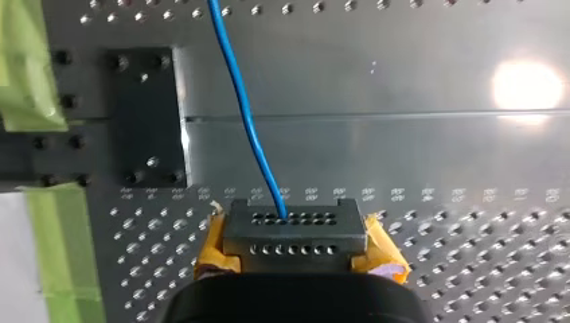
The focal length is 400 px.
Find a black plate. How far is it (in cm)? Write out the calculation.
Pixel: (147, 113)
Endpoints: (134, 47), (150, 186)
Apparent size = sqrt((150 - 134)^2 + (186 - 47)^2) = 140 px
Physical size ≈ 9.7 cm
Distance = focal length * physical size / apparent size = 400 * 9.7 / 140 = 27.7 cm
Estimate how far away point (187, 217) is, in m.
0.306
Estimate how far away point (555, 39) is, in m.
0.246
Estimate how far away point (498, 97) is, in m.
0.258
